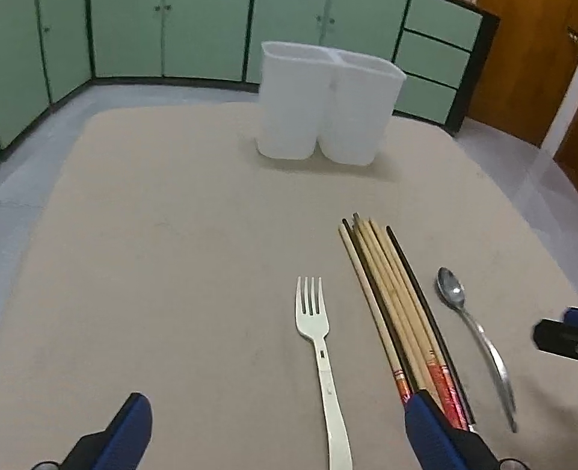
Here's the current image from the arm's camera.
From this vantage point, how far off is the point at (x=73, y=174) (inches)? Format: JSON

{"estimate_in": 13.2}

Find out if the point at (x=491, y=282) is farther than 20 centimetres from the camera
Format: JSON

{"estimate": true}

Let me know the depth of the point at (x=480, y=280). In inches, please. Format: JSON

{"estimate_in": 12.0}

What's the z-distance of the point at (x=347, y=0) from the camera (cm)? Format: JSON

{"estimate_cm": 151.7}

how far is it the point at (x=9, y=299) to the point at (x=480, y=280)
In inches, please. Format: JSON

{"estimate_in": 15.6}

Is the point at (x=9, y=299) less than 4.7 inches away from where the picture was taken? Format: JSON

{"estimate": false}

